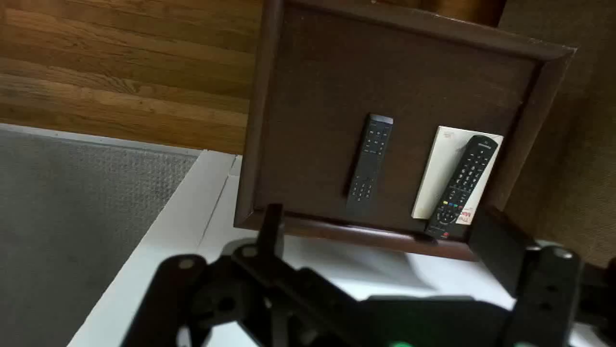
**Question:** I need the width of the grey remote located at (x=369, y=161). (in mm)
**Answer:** 48 millimeters.

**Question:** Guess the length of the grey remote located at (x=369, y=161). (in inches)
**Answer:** 7.4 inches.

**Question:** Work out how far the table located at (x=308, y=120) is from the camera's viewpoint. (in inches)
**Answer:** 24.3 inches.

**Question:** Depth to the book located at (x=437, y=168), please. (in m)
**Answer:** 0.662 meters.

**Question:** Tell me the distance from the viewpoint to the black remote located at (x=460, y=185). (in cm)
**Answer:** 65.0 centimeters.

